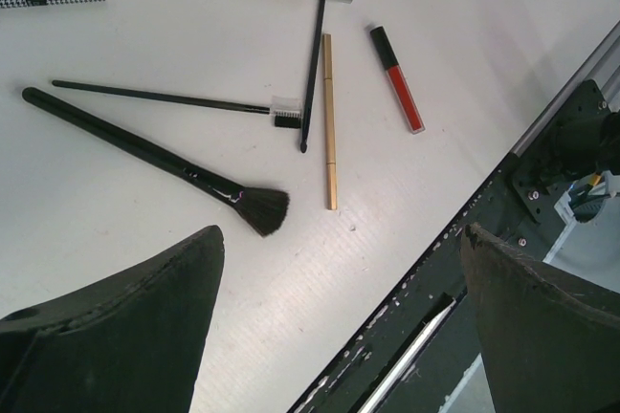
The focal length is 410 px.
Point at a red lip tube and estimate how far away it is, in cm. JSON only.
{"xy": [378, 32], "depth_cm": 37.6}
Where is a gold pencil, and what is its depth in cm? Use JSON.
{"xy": [327, 37], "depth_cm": 35.8}
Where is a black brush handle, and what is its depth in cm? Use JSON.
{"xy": [223, 188], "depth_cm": 31.1}
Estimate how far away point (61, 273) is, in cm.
27.1
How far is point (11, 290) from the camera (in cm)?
25.9
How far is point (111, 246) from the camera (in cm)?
28.4
